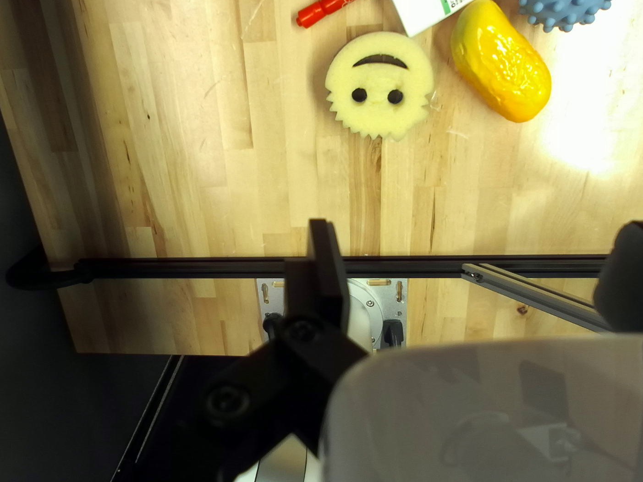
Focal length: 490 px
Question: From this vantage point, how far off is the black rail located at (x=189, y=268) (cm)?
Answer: The depth is 61.5 cm.

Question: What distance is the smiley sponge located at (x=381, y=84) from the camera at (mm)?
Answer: 470 mm from the camera.

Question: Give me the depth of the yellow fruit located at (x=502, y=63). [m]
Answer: The depth is 0.436 m.

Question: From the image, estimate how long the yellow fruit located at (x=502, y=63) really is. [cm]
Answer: Looks like 11.4 cm.

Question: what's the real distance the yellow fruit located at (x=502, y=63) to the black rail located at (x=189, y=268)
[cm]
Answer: Just about 40.7 cm.

